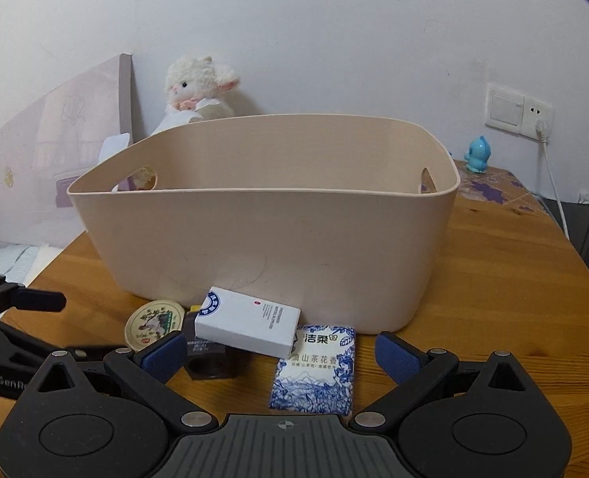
- far object point (x=309, y=83) vs point (x=130, y=228): point (x=309, y=83)
- point (x=112, y=88) observed depth: 54 cm
- point (x=130, y=228) distance from point (x=517, y=261): 37 cm
- estimated depth of point (x=354, y=170): 32 cm
- point (x=376, y=95) compared to point (x=517, y=261), nearer: point (x=517, y=261)
- distance camera to point (x=82, y=443): 4 cm
- point-to-point distance point (x=82, y=443)–point (x=309, y=83): 61 cm
- straight-line distance point (x=354, y=170) to point (x=112, y=88): 62 cm
